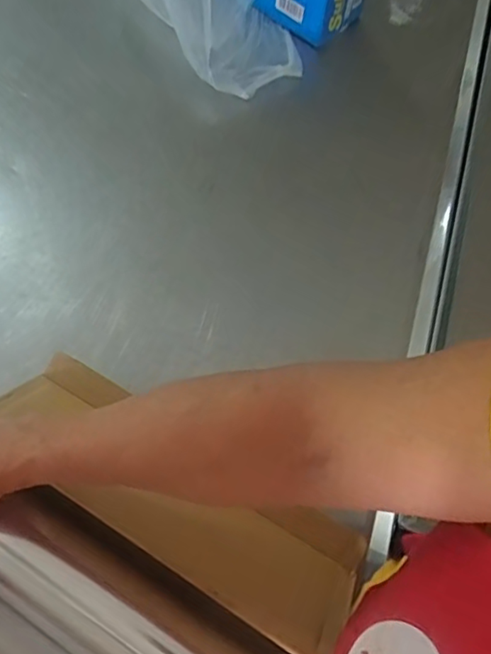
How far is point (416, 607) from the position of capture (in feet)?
1.046

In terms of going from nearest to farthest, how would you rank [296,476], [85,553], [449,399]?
1. [449,399]
2. [296,476]
3. [85,553]

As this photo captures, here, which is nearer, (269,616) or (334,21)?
(269,616)

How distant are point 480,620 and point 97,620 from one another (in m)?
0.286

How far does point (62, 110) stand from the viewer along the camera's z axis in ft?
2.254

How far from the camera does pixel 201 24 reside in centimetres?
67.1

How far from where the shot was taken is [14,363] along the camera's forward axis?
57.9 centimetres

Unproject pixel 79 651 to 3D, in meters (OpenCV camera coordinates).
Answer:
(-0.130, 0.252, 0.423)

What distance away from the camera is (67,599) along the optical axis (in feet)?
1.409

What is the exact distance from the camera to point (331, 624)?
16.83 inches

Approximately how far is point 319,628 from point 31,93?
0.708 meters

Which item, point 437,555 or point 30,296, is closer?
point 437,555

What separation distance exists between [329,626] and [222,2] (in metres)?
0.693

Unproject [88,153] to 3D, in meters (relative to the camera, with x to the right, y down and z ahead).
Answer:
(-0.203, -0.225, 0.665)

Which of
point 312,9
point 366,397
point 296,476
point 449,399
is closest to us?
point 449,399

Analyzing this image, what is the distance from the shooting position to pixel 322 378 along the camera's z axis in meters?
0.311

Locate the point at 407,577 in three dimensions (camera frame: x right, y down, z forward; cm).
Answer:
(9.4, 14.7, 33.2)

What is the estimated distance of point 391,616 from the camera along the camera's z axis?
1.100 feet

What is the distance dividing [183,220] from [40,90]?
0.281 metres

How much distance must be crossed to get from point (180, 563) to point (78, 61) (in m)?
0.658

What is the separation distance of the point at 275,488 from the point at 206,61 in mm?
568

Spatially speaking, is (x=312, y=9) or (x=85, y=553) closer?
(x=85, y=553)

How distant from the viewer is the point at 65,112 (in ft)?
2.252
